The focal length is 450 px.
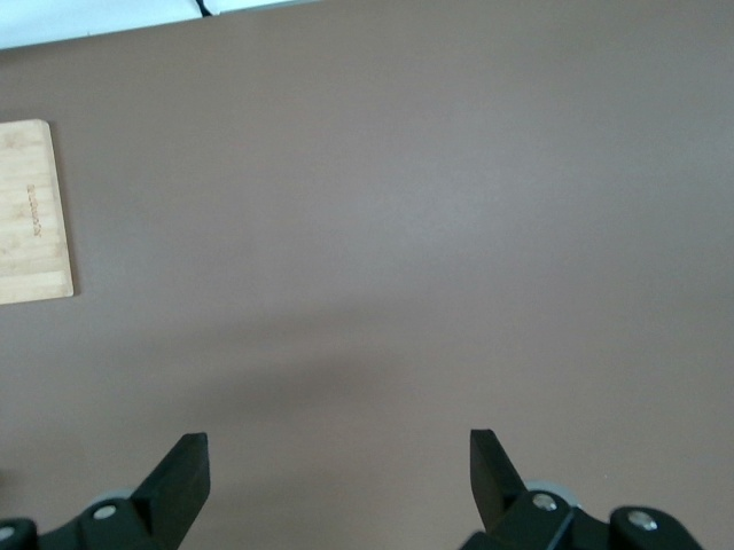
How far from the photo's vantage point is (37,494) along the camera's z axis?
632 millimetres

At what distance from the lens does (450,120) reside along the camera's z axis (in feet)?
1.933

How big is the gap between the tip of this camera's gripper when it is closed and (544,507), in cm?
8.1

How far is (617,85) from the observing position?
22.92 inches

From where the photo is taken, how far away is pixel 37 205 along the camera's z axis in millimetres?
594

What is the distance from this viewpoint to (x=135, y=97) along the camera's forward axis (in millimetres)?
595

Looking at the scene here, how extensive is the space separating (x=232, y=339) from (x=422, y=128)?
387 millimetres

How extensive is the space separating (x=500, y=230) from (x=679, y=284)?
0.255m

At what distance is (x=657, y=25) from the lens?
22.70 inches

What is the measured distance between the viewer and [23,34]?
0.586 meters

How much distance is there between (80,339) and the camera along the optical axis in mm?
617

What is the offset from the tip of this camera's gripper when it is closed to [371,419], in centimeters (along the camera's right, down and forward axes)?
(1.2, 13.9, 45.3)

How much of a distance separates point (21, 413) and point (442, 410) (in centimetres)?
59.6

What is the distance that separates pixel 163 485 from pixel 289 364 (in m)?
0.505

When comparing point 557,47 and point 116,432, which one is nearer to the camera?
point 557,47

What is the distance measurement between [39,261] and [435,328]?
1.791ft

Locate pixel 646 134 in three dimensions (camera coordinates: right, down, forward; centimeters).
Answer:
(36.8, -19.0, 58.5)

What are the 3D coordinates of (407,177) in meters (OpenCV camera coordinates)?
(0.051, -0.134, 0.595)

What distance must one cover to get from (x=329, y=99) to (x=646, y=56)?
16.59 inches

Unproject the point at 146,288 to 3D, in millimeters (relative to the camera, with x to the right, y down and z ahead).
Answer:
(-310, 16, 611)

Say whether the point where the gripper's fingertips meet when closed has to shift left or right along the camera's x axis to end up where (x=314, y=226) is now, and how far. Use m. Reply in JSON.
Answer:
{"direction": "left", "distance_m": 0.064}

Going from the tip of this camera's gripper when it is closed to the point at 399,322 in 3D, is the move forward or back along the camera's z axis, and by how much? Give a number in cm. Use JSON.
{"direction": "forward", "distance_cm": 44.4}

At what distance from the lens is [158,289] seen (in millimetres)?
611
